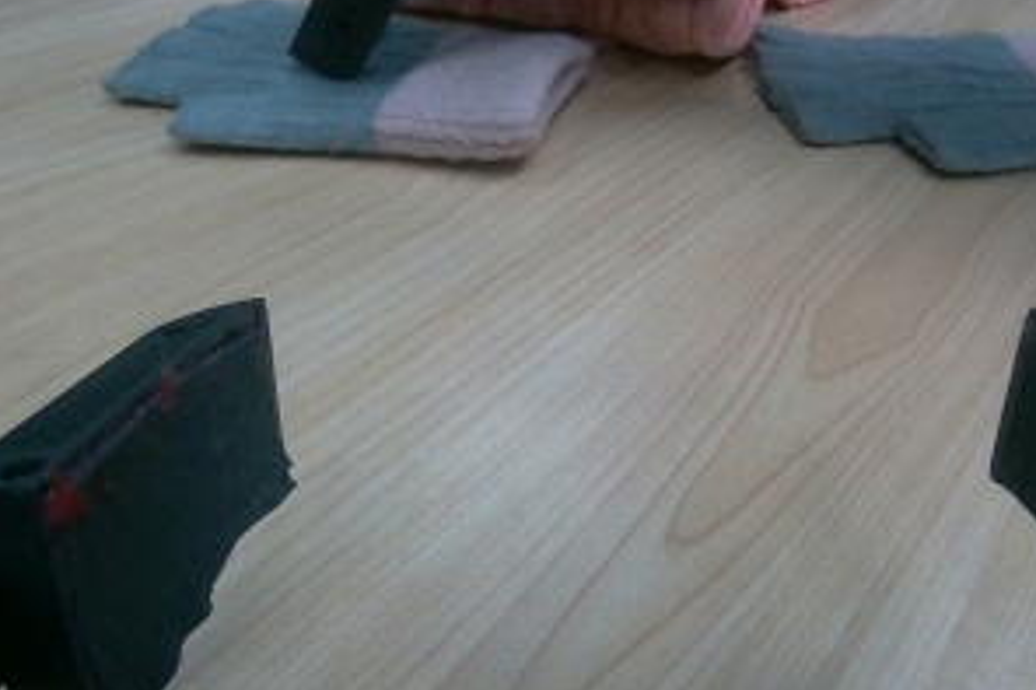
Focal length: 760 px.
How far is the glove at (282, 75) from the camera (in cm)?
26.6
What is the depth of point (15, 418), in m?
0.155
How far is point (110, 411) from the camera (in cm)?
6.6
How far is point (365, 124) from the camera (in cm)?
23.7
